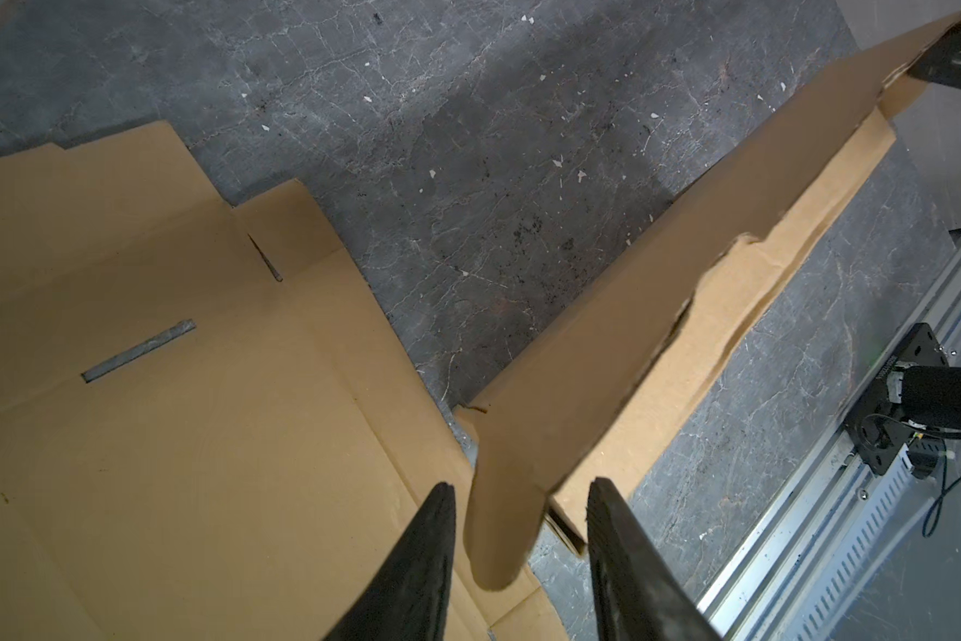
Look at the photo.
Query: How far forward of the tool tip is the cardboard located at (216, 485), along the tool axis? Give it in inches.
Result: Something like 3.6 inches.
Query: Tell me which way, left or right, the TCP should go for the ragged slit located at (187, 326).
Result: Left.
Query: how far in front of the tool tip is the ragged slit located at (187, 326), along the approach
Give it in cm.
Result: 13.6 centimeters ahead.
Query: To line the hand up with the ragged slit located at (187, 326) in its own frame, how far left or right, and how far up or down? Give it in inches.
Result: It's 8.1 inches to the left and 1.2 inches down in the gripper's frame.
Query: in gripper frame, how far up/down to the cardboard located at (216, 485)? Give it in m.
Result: The TCP, moving up or down in the end effector's frame to center on the cardboard located at (216, 485), needs to go 0.108 meters down.
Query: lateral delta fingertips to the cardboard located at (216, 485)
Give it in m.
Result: My estimate is 0.184 meters to the left.
